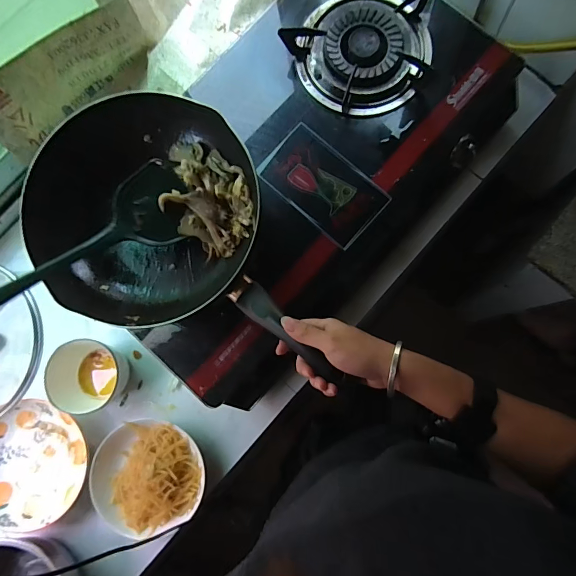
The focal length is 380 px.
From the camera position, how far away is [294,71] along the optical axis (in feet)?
1.965

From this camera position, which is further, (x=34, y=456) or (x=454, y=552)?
(x=34, y=456)

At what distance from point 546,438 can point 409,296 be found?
1398 mm

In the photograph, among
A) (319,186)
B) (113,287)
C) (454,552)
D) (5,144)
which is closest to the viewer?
(454,552)

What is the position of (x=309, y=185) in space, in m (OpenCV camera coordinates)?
(0.035, -0.153, 0.570)

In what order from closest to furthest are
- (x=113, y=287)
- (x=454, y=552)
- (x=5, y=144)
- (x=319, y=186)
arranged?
(x=454, y=552) < (x=113, y=287) < (x=319, y=186) < (x=5, y=144)

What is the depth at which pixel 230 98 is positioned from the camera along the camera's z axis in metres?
0.603

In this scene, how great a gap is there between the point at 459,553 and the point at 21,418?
72.5 cm

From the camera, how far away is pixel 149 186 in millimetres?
481

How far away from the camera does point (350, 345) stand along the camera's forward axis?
1.185 feet

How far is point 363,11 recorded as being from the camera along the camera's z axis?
0.571 metres

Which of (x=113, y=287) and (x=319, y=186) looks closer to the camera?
(x=113, y=287)

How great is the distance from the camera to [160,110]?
52.3 cm

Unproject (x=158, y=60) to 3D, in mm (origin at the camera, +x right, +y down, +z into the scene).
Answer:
(-207, -372, 665)

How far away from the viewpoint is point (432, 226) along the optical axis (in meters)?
0.624

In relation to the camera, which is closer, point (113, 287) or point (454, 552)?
point (454, 552)

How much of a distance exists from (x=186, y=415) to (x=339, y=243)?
1.276 ft

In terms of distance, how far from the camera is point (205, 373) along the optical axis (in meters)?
0.554

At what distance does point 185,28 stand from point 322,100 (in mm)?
270

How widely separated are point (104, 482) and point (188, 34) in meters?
0.737

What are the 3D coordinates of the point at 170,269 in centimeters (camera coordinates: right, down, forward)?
(-15.4, -2.3, 52.9)

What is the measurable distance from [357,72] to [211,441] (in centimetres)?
62.4

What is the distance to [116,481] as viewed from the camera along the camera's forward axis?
635 millimetres
